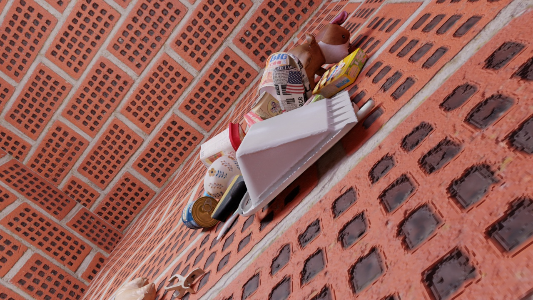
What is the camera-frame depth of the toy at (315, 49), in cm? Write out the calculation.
Opposite edges: (344, 11), (312, 88)
Actual span parallel to the image plane ≈ 21.9 cm
Span in the image = √((344 - 312)² + (88 - 11)²) = 83 px
Focal length ≈ 380 px
Distance from the camera = focal length × actual span / span in the image = 380 × 21.9 / 83 = 100.3 cm
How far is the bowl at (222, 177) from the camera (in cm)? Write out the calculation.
Opposite edges: (236, 159), (207, 193)
Actual span parallel to the image plane ≈ 11.2 cm
Span in the image = √((236 - 207)² + (193 - 159)²) = 45 px
Distance from the camera = focal length × actual span / span in the image = 380 × 11.2 / 45 = 94.6 cm
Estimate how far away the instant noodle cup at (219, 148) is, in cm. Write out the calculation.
Opposite edges: (202, 162), (243, 130)
Actual span parallel to the image plane ≈ 14.2 cm
Span in the image = √((243 - 202)² + (162 - 130)²) = 52 px
Distance from the camera = focal length × actual span / span in the image = 380 × 14.2 / 52 = 103.8 cm
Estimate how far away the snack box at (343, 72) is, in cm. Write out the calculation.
Opposite edges: (313, 94), (367, 55)
Actual span parallel to the image plane ≈ 15.2 cm
Span in the image = √((367 - 313)² + (94 - 55)²) = 67 px
Distance from the camera = focal length × actual span / span in the image = 380 × 15.2 / 67 = 86.2 cm
